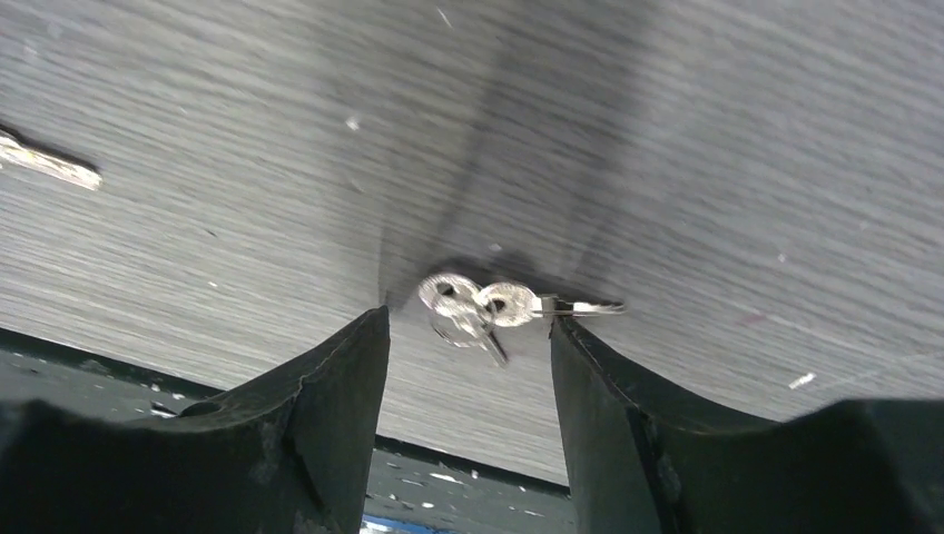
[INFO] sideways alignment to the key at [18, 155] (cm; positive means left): 12
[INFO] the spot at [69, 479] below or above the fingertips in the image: below
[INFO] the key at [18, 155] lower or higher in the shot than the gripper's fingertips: higher
